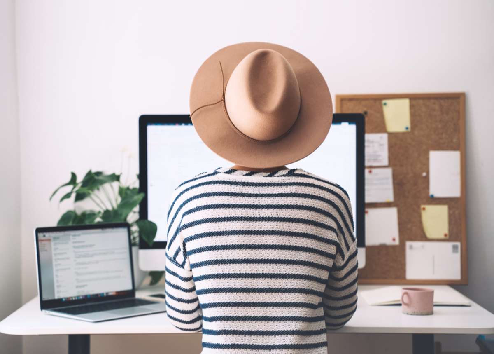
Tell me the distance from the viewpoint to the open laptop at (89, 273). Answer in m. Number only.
2.137
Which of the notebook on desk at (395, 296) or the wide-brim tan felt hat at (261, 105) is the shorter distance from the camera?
wide-brim tan felt hat
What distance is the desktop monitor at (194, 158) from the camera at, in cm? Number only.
221.5
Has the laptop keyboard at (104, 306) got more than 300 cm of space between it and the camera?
no
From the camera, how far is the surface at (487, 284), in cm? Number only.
242.7
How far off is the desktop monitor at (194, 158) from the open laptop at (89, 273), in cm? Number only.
43.7
